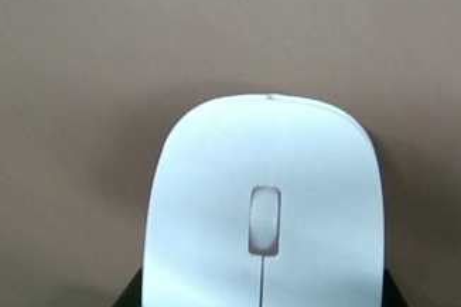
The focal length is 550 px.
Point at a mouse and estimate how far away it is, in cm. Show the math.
Position in the image: (260, 294)
Endpoints: (143, 257), (382, 257)
Size in pixels = 382 - 143 = 239 px
Actual size ≈ 5.8 cm
Depth = focal length · actual size / size in pixels = 550 · 5.8 / 239 = 13.3 cm
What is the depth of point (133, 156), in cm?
15.9
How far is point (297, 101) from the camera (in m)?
0.14
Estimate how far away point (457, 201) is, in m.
0.15
